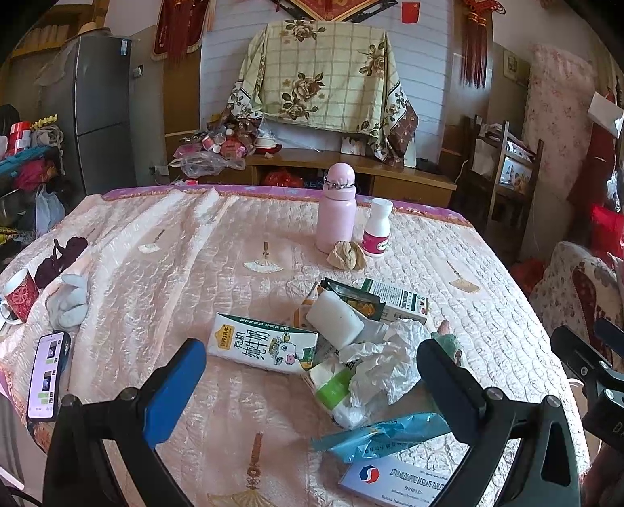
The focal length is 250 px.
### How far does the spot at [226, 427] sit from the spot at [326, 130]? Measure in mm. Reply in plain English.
Going straight from the spot at [326, 130] to the spot at [226, 427] covers 1709 mm.

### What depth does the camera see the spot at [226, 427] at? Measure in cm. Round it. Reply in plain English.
The spot at [226, 427] is at a depth of 19 cm.

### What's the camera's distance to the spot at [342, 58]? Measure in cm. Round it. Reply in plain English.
Seen from the camera, the spot at [342, 58] lies at a depth of 116 cm.

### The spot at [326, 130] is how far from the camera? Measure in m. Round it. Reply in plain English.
The spot at [326, 130] appears at a camera distance of 1.55 m.

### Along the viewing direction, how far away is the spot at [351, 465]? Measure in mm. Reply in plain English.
Relative to the camera, the spot at [351, 465] sits at a depth of 156 mm.

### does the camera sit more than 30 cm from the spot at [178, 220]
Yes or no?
yes

